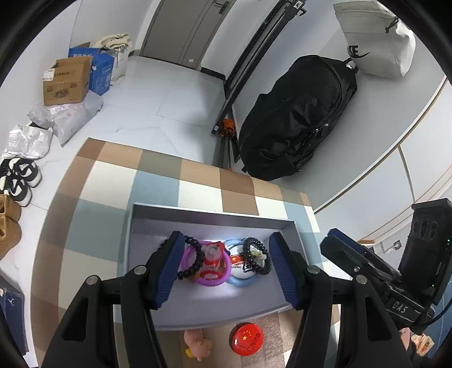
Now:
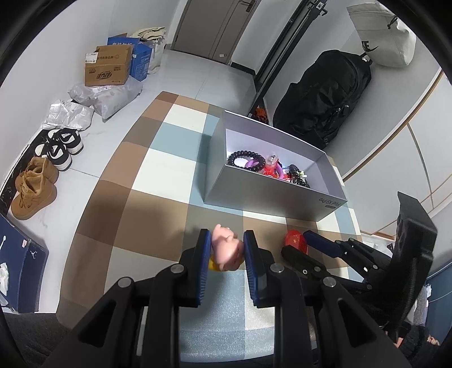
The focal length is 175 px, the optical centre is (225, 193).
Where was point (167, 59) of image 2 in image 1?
[134, 67]
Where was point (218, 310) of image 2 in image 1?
out of view
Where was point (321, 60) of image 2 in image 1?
[297, 68]
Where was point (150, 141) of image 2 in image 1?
[65, 236]
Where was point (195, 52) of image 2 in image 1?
[164, 58]
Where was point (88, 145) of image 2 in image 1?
[47, 176]
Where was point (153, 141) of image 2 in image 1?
[68, 235]
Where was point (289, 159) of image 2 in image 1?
[244, 234]
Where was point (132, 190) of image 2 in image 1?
[60, 308]
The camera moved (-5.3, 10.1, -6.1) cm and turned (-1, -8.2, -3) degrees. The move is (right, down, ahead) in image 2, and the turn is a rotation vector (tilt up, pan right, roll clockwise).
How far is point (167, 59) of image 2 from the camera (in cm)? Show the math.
Same point in image 1: (134, 67)
Lens distortion: too large to triangulate
Depth ≈ 141.1 cm
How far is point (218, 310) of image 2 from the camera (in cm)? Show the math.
Same point in image 1: out of view, so can't triangulate
Depth ≈ 12.8 cm
